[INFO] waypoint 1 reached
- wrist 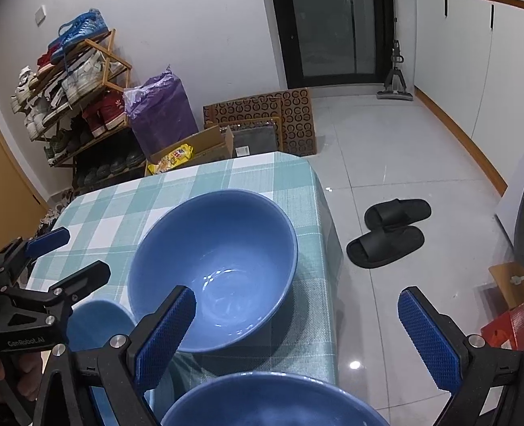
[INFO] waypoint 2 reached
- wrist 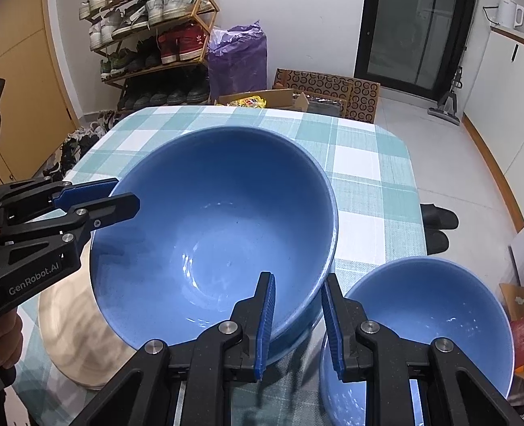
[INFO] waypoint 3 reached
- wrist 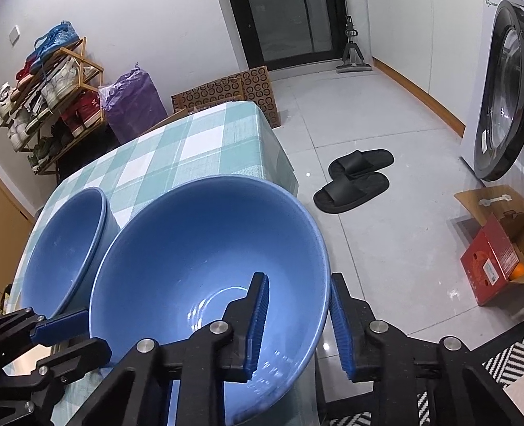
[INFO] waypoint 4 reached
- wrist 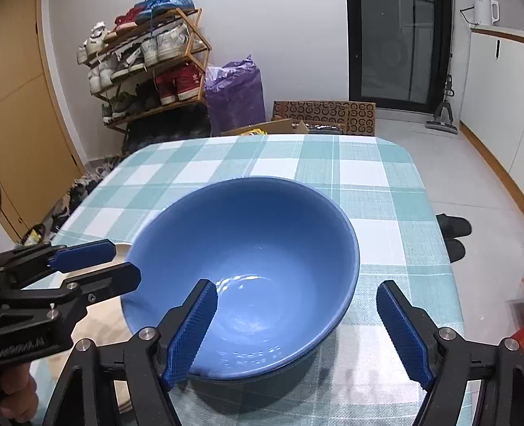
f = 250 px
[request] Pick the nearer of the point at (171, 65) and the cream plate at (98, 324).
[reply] the cream plate at (98, 324)
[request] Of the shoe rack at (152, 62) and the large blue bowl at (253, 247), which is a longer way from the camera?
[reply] the shoe rack
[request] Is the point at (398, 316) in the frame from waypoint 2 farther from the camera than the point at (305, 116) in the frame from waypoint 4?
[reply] no
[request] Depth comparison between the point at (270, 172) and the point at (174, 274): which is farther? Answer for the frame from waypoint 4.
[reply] the point at (270, 172)
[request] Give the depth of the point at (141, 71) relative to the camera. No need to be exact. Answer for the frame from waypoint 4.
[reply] approx. 90 cm
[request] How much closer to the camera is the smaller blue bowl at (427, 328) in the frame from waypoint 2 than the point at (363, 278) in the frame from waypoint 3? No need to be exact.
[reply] 44 cm
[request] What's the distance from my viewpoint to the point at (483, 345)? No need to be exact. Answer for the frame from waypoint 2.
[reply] approx. 13 cm
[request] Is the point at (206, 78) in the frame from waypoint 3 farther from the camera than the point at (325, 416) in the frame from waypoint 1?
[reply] yes
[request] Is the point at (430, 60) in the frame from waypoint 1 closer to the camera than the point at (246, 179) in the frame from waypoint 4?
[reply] no
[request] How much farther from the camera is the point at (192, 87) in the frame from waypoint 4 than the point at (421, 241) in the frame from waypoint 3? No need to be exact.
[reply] 33 cm
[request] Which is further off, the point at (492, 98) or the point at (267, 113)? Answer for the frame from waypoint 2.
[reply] the point at (492, 98)
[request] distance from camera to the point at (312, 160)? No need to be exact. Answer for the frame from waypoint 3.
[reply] approx. 98 cm
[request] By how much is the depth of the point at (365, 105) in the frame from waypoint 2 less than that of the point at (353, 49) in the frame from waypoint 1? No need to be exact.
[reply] 34 cm
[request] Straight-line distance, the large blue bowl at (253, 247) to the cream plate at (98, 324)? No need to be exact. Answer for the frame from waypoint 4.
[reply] approx. 22 cm
